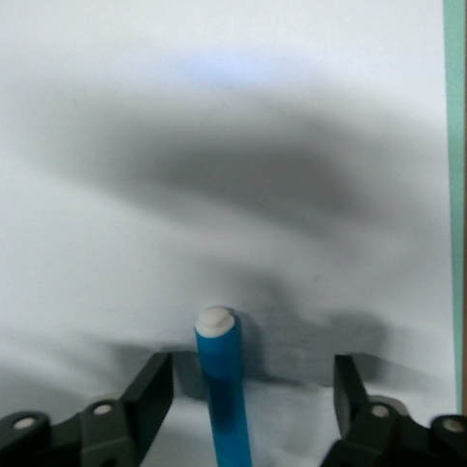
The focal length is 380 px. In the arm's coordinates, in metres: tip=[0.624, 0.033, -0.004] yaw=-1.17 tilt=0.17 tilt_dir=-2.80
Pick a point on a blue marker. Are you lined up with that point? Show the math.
Blue marker: at (216, 325)
Going straight down, the gripper lands at: (255, 372)
Gap right in the image ≈ -0.014 m
Gap up in the image ≈ 0.030 m
Image right, in the arm's axes = (cos(yaw), sin(yaw)) = (cos(-1.17), sin(-1.17)) = (0.390, -0.921)
Image up, in the arm's axes = (-sin(yaw), cos(yaw)) = (0.921, 0.390)
Move = gap right * image right + gap up * image up = -0.014 * (0.390, -0.921) + 0.030 * (0.921, 0.390) = (0.022, 0.025) m
Target = tip + move = (0.624, 0.033) + (0.022, 0.025) = (0.646, 0.058) m
Length of the move = sqrt(0.022^2 + 0.025^2) = 0.033 m
Lined up (within 0.02 m)? 0.033 >= 0.02, so no
